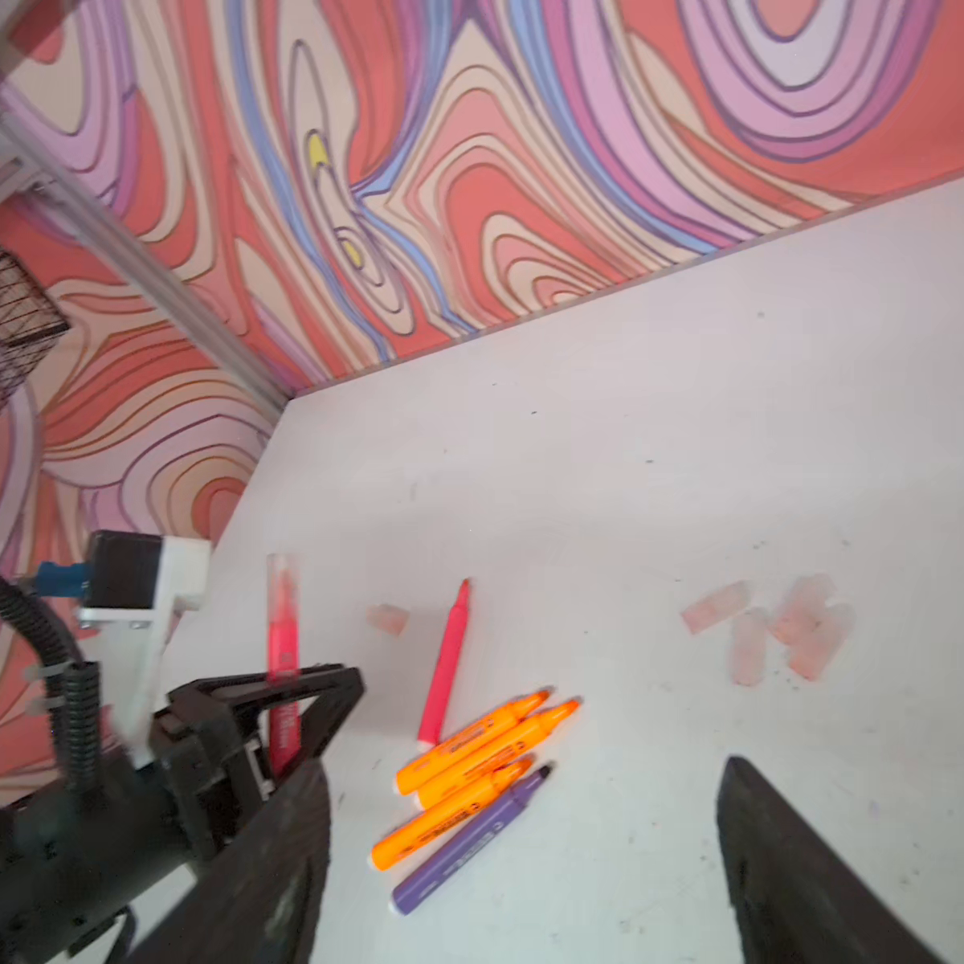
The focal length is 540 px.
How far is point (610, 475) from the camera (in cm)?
44.1
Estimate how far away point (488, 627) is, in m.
0.41
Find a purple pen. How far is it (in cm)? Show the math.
Pixel: (500, 814)
Opposite edges: (395, 907), (551, 766)
Size in pixels = √((551 - 395)² + (907 - 766)²) = 210 px
Real size ≈ 12.1 cm
Depth = focal length × real size / size in pixels = 540 × 12.1 / 210 = 31.1 cm
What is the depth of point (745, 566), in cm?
34.7
